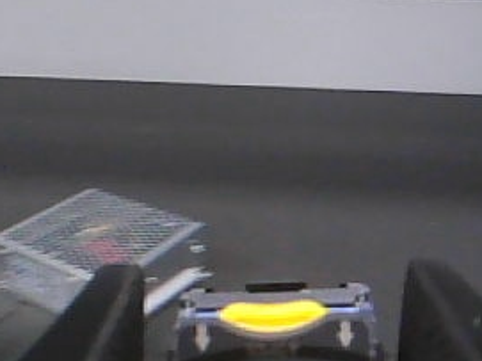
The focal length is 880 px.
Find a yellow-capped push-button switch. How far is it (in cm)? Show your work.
Location: (287, 315)
Edges: (221, 319), (324, 314)
Apparent size = sqrt((324 - 221)^2 + (319 - 314)^2) = 103 px
Actual size ≈ 1.4 cm
Distance = focal length * actual size / apparent size = 880 * 1.4 / 103 = 12.0 cm
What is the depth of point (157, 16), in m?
1.04
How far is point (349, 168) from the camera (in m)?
0.83
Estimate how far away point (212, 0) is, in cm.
102.7
